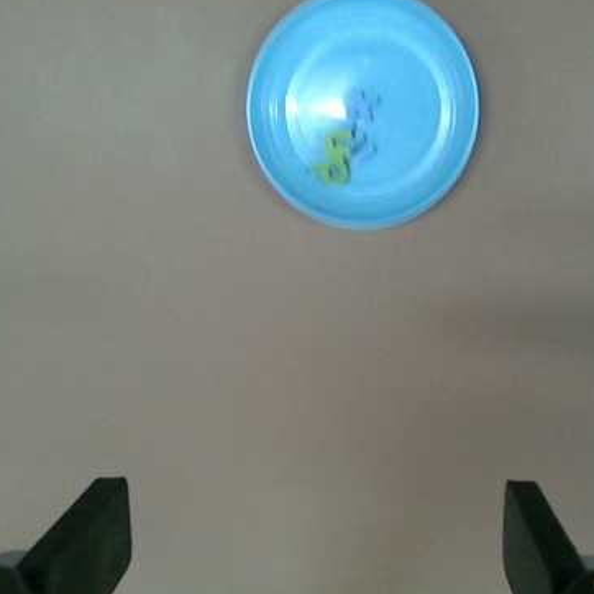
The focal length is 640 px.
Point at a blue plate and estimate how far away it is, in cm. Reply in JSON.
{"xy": [434, 56], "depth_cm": 54.6}
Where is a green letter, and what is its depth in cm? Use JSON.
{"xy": [337, 159], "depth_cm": 57.1}
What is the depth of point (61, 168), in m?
0.594
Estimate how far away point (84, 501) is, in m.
0.136
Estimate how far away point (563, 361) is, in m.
0.603
